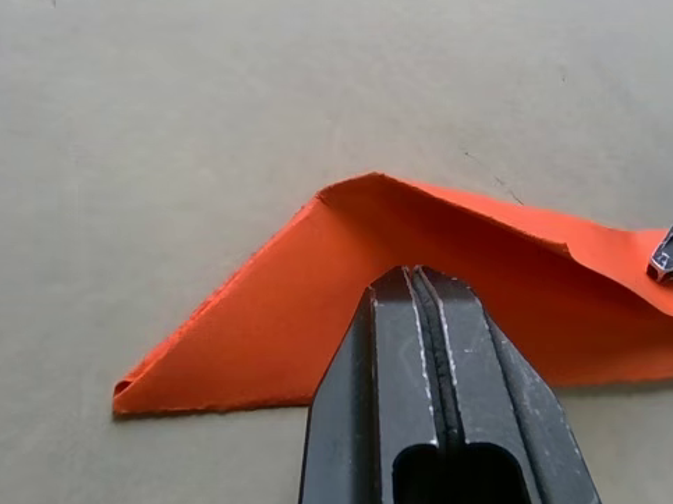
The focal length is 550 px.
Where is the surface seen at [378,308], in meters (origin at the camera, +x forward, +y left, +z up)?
(0.076, -0.006, -0.008)

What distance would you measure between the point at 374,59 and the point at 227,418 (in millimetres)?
112

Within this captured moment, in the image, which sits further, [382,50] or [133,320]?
[382,50]

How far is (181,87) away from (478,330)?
0.091 meters

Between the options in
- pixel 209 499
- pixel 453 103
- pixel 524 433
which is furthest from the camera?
pixel 453 103

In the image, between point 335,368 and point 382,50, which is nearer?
point 335,368

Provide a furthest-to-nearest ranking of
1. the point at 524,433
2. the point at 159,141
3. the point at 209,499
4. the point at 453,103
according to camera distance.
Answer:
1. the point at 453,103
2. the point at 159,141
3. the point at 209,499
4. the point at 524,433

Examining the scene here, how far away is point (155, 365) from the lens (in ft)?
0.285

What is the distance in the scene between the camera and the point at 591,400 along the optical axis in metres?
0.123

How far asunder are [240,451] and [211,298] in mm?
27

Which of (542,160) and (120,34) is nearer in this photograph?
(120,34)

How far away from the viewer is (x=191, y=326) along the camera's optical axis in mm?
92

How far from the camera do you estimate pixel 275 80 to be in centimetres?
14.0

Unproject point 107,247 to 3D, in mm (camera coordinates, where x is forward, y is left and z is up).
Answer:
(101, 41, 1)

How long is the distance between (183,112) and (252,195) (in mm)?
26

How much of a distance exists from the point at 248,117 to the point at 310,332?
0.189ft

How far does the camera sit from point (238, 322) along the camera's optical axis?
96 mm

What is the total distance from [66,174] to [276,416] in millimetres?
60

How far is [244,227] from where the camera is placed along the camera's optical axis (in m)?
0.110

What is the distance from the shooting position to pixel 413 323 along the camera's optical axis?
72mm

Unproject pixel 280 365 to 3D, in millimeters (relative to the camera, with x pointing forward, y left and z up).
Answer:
(94, 9, -19)

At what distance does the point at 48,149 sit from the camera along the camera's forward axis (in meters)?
0.106

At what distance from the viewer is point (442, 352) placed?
2.62 inches
